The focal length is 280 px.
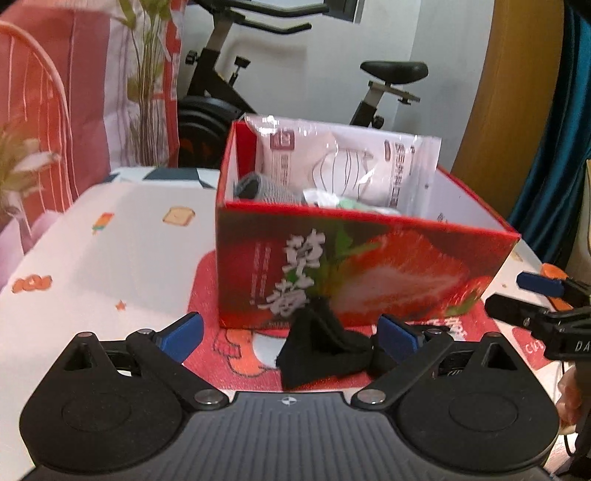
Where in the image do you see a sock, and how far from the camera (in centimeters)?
[321, 352], 21.1 centimeters

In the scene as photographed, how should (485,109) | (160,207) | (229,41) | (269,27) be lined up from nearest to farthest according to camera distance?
(160,207), (485,109), (269,27), (229,41)

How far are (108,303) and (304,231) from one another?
0.685 ft

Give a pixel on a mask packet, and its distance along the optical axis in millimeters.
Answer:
[355, 166], 355 millimeters

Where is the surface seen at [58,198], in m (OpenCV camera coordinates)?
(-0.356, -0.078, 0.306)

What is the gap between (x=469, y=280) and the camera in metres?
0.250

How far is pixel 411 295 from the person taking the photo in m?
0.246

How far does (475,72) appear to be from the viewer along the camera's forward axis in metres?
0.580

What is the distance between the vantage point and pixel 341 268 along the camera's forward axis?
0.686ft

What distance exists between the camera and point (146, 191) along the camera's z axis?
0.408 m

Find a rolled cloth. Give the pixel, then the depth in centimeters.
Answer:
[266, 188], 24.3 centimeters

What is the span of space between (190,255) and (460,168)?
808 mm

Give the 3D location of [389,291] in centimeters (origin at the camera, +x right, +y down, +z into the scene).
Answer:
(8.8, 3.7, 23.5)

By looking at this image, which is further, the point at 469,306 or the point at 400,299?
the point at 469,306

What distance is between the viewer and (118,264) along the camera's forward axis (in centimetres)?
27.4

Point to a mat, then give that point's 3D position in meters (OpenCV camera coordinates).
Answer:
[236, 355], at (-0.046, 0.091, 0.223)

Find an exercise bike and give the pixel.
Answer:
[236, 88]

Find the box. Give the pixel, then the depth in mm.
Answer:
(355, 273), 214 mm

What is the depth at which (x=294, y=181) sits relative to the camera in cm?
34.3

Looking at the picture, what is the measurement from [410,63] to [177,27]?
2.449 ft

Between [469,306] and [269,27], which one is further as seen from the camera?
[269,27]

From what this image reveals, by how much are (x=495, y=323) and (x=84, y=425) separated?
1.373 feet

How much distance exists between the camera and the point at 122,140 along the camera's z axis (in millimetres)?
474
